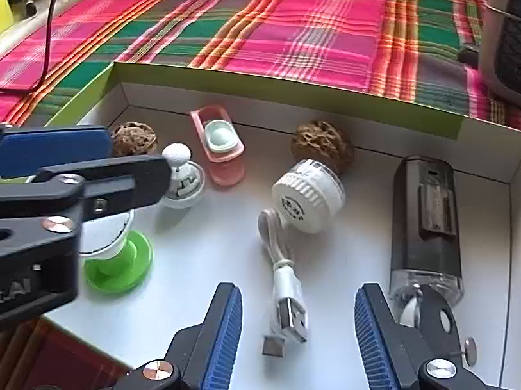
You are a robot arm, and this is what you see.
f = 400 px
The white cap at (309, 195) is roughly 2.9 centimeters across.
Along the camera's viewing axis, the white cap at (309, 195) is 15.3 centimeters out.
